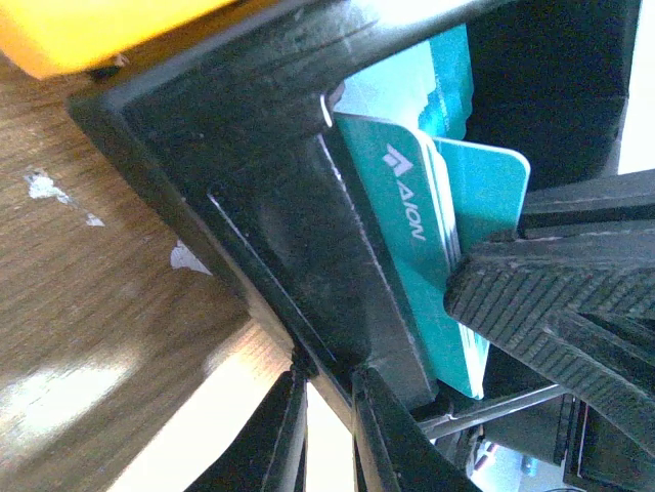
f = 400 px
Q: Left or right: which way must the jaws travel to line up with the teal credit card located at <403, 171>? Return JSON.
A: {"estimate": "right"}
